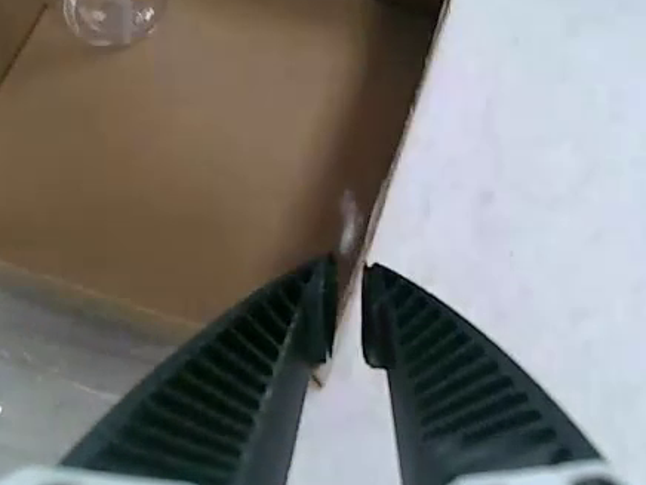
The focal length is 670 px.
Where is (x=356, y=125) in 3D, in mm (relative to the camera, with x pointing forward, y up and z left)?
(264, 47, -13)

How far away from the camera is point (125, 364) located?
233 mm

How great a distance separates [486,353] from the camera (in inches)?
4.23

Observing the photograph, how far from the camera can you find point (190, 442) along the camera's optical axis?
0.09 m

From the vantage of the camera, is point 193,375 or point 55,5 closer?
point 193,375

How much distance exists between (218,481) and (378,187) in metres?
0.18

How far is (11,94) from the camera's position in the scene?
0.919 feet

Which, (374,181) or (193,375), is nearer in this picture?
(193,375)

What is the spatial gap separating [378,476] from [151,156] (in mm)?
146

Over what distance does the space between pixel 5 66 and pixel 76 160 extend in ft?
0.18

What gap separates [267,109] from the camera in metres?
0.27

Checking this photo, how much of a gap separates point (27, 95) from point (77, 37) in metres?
0.03

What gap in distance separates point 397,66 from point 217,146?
80 mm

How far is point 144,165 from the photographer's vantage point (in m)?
0.27

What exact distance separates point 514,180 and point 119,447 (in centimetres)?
19.0

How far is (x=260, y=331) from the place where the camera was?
0.12 meters

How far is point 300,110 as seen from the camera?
268 mm

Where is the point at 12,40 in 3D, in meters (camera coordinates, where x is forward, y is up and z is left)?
(0.282, 0.083, 0.126)

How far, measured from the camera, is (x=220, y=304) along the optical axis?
245 mm

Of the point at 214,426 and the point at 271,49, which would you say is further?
the point at 271,49

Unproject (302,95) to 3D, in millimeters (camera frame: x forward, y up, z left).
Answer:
(270, 60, 8)
